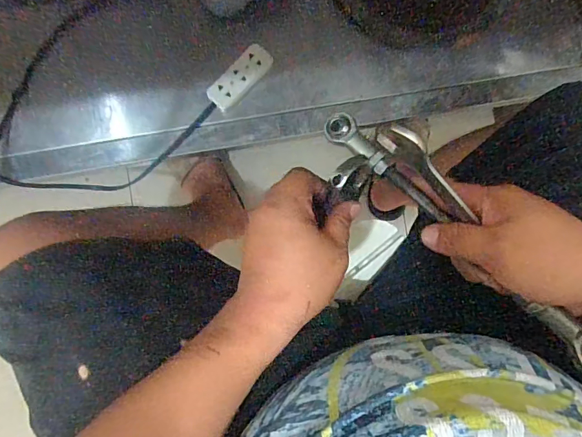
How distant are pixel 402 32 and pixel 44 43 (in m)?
0.552

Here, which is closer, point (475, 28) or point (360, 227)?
point (360, 227)

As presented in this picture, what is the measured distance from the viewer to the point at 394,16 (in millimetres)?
664

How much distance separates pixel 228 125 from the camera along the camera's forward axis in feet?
2.191

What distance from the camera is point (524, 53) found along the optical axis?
0.687m

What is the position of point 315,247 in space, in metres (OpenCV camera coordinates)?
(0.019, 0.022, 0.320)

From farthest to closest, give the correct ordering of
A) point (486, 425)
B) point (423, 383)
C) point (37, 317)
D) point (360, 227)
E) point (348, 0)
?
point (348, 0) → point (360, 227) → point (37, 317) → point (423, 383) → point (486, 425)

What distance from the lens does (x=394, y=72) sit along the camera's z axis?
689mm

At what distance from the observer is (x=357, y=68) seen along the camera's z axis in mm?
680

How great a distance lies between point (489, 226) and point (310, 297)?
137 millimetres

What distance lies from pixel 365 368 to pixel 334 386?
0.089 feet

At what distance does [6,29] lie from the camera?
0.614m

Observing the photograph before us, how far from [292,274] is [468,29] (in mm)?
568

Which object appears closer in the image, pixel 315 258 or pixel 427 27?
pixel 315 258

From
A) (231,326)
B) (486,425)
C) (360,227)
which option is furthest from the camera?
(360,227)

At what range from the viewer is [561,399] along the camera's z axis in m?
0.275

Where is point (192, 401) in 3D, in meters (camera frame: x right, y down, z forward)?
(-0.069, 0.127, 0.295)

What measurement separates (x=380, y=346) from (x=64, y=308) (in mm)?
286

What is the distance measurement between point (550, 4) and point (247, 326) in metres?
0.691

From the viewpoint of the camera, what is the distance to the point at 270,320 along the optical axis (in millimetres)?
308

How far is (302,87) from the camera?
2.220ft

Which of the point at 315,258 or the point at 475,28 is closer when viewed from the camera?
the point at 315,258

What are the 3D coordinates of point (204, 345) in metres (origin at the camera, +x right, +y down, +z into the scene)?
(-0.063, 0.092, 0.309)
